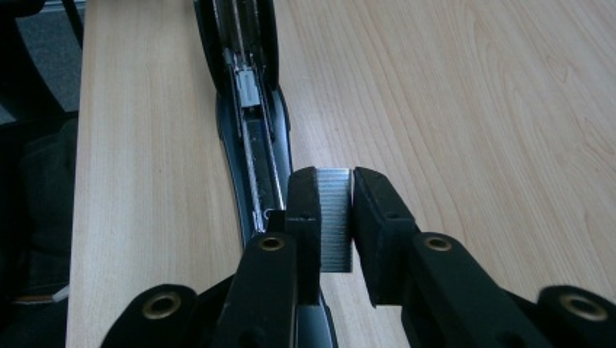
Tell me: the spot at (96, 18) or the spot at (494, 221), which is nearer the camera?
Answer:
spot at (494, 221)
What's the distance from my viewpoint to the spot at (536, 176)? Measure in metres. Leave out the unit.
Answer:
0.244
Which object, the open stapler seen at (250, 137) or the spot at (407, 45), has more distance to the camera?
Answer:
spot at (407, 45)
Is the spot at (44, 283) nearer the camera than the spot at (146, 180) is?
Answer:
nope
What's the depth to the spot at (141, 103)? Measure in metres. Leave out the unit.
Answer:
0.248
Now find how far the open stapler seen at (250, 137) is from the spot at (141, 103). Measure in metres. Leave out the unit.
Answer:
0.110
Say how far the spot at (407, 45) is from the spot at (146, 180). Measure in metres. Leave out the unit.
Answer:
0.249
